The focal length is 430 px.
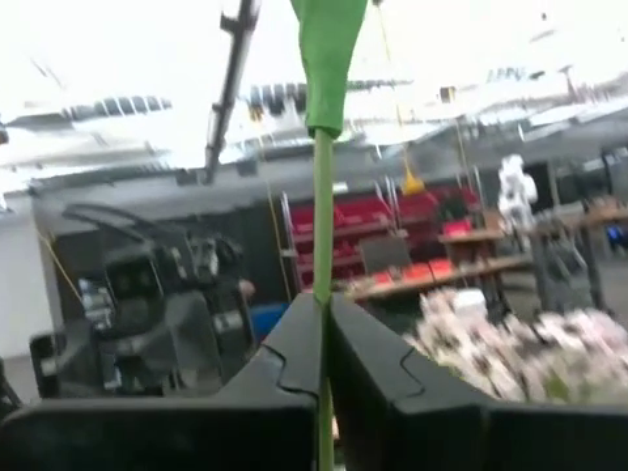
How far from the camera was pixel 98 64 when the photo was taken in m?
3.33

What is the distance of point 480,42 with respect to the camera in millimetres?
4349

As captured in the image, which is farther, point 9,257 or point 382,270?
point 9,257

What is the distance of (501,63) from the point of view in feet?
15.26

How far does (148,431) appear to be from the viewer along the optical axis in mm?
34

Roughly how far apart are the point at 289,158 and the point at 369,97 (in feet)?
3.54

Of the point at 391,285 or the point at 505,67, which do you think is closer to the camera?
the point at 391,285

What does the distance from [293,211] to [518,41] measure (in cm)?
290.0

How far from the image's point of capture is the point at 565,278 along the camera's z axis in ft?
12.79

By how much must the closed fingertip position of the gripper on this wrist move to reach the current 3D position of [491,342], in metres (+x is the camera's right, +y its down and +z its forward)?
(0.118, 0.054, 0.188)

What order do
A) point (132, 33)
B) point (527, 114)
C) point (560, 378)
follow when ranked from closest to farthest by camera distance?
point (560, 378) < point (132, 33) < point (527, 114)

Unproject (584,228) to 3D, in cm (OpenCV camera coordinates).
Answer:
(228.8, -6.1, 374.6)

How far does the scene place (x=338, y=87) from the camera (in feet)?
0.34

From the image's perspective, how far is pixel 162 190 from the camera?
4405 mm

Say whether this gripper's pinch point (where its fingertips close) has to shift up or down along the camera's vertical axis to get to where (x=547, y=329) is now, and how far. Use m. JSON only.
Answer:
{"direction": "down", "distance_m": 0.045}

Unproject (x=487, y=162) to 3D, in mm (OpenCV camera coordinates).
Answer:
(1928, -812, 4874)

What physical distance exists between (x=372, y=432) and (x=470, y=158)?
5.16 meters

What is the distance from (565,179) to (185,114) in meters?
4.23

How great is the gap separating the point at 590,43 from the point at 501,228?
265.4 cm

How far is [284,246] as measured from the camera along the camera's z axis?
4181 mm

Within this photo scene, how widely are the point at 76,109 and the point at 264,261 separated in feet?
7.43

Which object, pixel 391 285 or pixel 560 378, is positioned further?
pixel 391 285

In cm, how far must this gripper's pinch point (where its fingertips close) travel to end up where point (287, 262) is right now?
398.3

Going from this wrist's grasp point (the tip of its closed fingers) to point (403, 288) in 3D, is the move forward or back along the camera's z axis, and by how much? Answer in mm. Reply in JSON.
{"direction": "forward", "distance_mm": 3105}

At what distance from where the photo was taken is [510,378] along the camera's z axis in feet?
0.83

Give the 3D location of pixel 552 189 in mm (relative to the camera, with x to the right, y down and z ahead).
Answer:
(2672, -522, 4936)

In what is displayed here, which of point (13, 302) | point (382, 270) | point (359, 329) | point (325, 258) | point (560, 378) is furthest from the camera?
point (13, 302)
